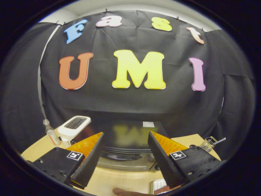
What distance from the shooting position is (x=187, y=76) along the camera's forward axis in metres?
0.507

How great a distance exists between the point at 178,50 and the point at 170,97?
0.410 m

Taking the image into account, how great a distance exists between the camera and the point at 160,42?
0.497 meters

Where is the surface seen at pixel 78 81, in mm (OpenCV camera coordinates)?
(-352, -134, 518)

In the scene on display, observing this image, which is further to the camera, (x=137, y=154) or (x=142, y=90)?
(x=142, y=90)

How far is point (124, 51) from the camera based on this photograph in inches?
20.06

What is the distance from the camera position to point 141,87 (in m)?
0.531

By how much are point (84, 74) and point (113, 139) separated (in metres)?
0.491

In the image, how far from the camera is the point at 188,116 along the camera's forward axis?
0.551 meters

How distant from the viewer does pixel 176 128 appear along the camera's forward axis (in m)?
0.560

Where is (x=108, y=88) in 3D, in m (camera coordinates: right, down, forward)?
(-0.135, -0.067, 0.530)

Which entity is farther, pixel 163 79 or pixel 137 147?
pixel 163 79

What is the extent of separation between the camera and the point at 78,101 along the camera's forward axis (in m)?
0.533

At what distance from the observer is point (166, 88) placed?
20.76 inches

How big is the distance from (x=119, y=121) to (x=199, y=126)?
70.9 cm

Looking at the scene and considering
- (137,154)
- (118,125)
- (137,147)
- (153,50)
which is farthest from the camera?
(153,50)

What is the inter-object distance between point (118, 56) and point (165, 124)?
1.985 ft

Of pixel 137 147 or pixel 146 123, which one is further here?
pixel 146 123

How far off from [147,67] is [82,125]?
524 mm

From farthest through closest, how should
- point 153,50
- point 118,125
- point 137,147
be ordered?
point 153,50
point 118,125
point 137,147

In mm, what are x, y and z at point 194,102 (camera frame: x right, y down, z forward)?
(468, 31, 533)

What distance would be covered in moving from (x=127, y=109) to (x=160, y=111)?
0.702 feet

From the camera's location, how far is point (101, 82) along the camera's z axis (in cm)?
52.5
